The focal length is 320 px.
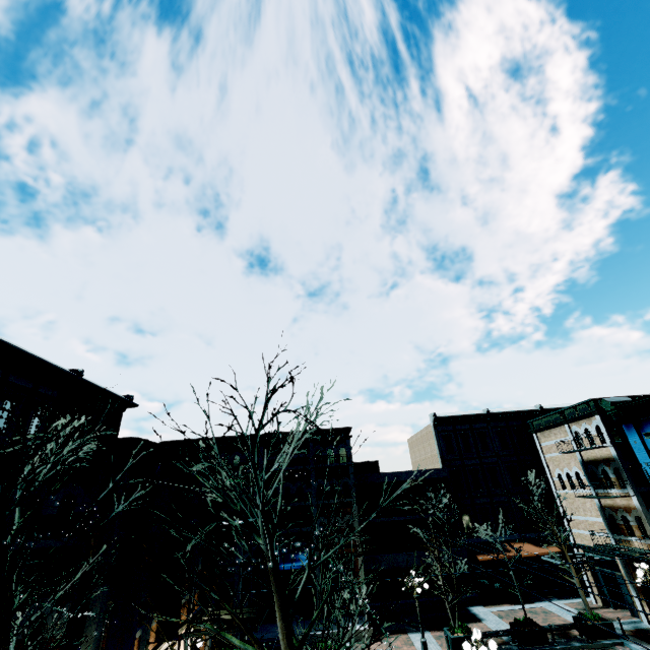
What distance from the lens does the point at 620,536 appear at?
1952 centimetres

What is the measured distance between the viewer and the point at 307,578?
523cm

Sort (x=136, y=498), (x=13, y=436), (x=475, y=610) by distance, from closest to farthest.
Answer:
(x=136, y=498) < (x=13, y=436) < (x=475, y=610)

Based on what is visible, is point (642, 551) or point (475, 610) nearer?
point (642, 551)

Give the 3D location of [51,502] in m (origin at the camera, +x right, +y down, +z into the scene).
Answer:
(-8.28, 5.36, 9.84)

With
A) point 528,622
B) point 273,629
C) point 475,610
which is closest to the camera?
point 528,622

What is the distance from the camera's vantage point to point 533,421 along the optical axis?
2689 cm

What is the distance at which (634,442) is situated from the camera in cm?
1784

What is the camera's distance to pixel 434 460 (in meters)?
33.2

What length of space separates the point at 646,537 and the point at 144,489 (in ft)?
84.6

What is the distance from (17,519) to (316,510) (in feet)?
67.2

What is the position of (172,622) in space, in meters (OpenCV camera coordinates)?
(-5.10, 9.91, 10.84)

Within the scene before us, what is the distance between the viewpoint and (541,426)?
2589 centimetres

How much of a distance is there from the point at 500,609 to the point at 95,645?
24883mm

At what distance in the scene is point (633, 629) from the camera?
58.3 ft

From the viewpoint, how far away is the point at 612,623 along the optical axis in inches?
673

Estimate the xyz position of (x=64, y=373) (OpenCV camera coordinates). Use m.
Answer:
(-12.89, 2.39, 16.08)

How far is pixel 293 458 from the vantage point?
2584cm

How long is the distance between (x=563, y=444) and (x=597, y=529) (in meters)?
5.30

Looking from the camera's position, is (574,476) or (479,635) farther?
(574,476)

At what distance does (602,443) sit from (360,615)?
19.2 metres

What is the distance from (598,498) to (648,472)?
10.9 feet

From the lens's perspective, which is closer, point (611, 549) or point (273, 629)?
point (611, 549)
